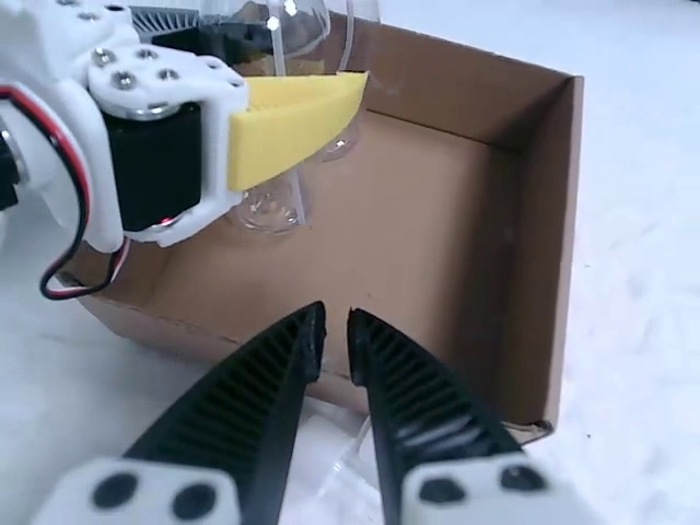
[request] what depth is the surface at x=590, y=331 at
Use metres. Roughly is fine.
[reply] 0.23 m.
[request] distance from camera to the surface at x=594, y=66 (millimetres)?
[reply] 323 mm.
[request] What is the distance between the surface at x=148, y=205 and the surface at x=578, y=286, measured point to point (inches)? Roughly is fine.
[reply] 8 in.
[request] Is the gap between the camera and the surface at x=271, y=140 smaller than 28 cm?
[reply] Yep.
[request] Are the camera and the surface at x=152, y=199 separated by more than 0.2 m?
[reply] Nope.
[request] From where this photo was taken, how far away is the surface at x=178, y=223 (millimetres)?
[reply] 138 mm.
